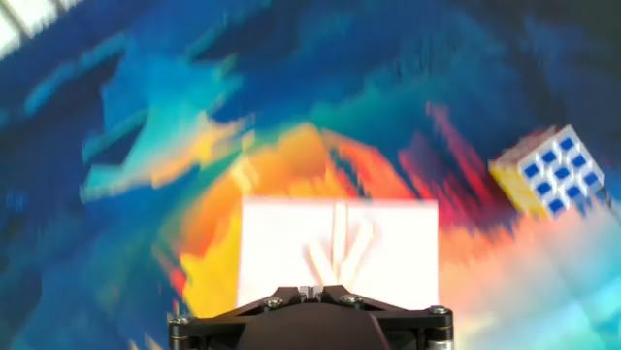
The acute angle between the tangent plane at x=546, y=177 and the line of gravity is 88°.
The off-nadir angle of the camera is 4°.
